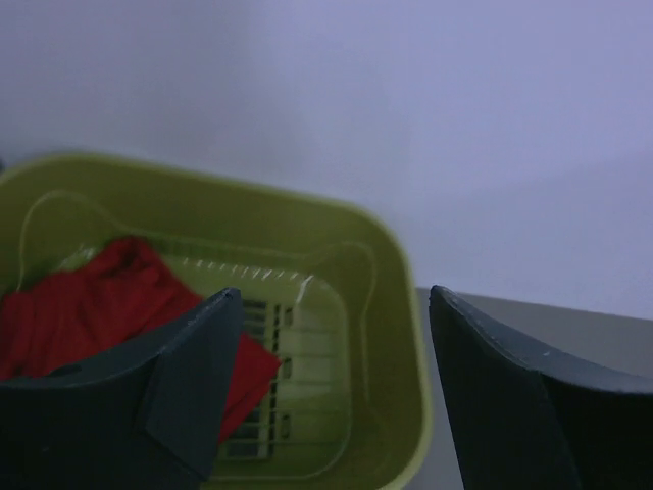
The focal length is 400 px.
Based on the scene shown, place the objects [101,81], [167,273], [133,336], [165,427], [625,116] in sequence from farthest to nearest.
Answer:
1. [167,273]
2. [133,336]
3. [625,116]
4. [101,81]
5. [165,427]

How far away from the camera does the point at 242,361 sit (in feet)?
1.360

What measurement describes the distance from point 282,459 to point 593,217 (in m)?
0.448

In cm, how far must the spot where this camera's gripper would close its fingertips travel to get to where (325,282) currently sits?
37.3

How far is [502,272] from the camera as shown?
0.593m

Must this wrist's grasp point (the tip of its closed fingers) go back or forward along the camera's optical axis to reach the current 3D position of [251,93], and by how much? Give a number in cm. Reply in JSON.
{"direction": "forward", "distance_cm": 15.5}

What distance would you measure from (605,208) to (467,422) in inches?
17.79

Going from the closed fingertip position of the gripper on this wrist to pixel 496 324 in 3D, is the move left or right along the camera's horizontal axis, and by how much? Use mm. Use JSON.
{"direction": "right", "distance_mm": 43}

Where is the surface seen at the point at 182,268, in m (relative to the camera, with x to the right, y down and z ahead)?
(-0.180, 0.028, 0.479)

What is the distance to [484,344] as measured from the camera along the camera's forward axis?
0.094 m

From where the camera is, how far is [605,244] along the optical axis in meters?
0.525

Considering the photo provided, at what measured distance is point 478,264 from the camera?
1.871 feet

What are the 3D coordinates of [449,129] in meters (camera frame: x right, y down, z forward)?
(0.101, -0.100, 0.341)

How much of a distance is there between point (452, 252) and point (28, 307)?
473mm

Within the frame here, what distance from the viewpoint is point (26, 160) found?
13.22 inches

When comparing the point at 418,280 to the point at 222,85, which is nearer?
the point at 222,85

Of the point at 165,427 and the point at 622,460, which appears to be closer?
the point at 622,460

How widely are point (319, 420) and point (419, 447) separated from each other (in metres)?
0.153

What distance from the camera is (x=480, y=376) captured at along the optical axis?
0.096 meters

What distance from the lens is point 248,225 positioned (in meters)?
0.443

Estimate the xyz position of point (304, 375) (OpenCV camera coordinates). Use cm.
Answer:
(-3.2, 15.3, 46.9)

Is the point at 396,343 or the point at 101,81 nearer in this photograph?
the point at 101,81

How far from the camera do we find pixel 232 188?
0.392m

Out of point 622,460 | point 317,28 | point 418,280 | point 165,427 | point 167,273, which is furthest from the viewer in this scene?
point 418,280

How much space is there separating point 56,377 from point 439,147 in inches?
13.53

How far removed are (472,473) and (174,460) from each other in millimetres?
74

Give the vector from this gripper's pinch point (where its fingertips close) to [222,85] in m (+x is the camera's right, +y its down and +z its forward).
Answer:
(-0.082, -0.139, 0.148)
